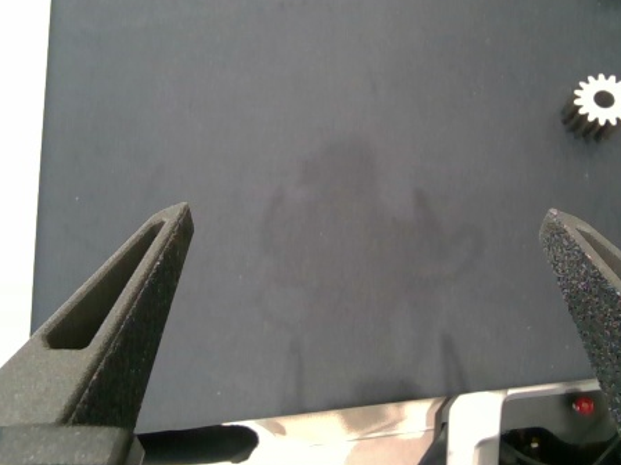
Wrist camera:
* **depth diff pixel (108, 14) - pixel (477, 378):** 12 cm
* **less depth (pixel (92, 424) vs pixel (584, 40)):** Pixel (92, 424)
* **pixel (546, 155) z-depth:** 34 cm
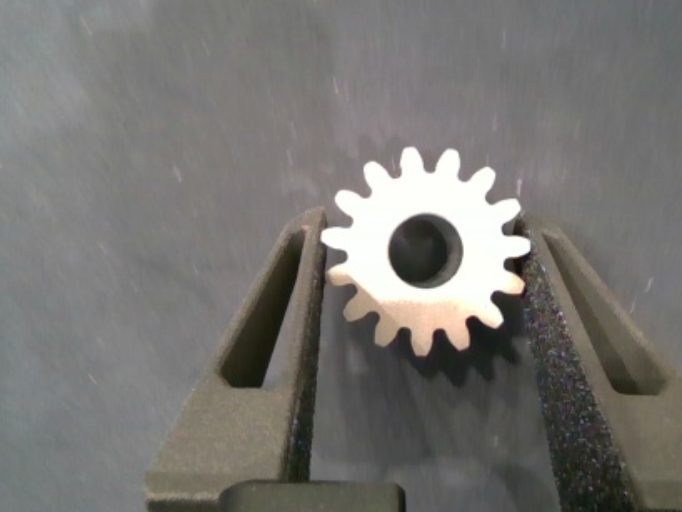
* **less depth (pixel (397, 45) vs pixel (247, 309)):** Pixel (247, 309)
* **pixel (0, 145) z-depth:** 14 cm
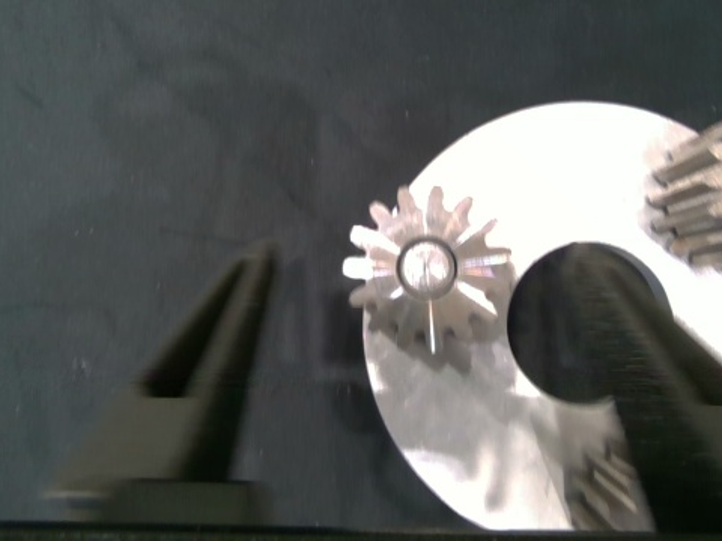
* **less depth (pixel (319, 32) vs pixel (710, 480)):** Pixel (710, 480)
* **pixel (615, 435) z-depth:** 14 cm
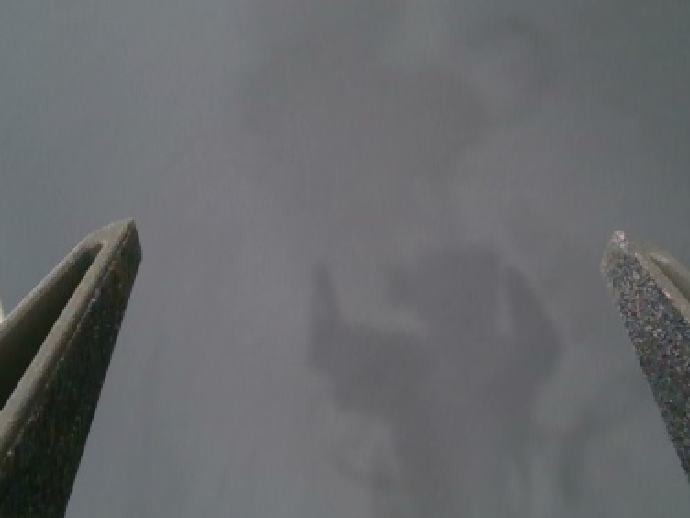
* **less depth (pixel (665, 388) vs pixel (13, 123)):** Pixel (665, 388)
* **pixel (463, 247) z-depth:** 33 cm
